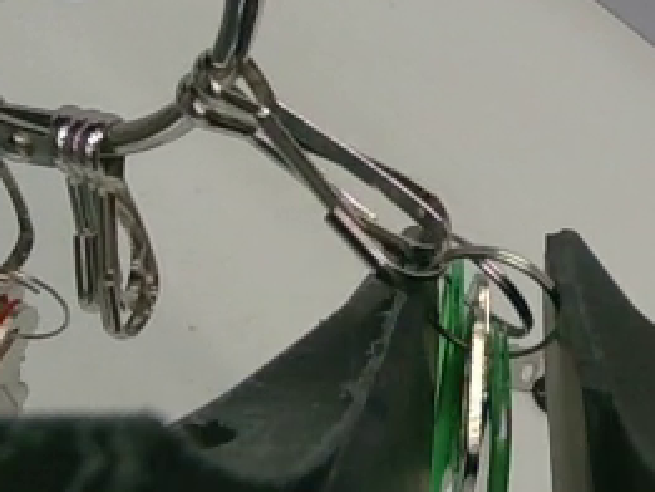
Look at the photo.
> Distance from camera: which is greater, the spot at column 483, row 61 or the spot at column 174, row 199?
The farther one is the spot at column 483, row 61.
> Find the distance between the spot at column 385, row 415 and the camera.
About 0.082m.
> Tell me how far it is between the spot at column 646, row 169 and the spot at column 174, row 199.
About 0.300m, straight-line.
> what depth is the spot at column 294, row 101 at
Roughly 0.556m from the viewpoint.
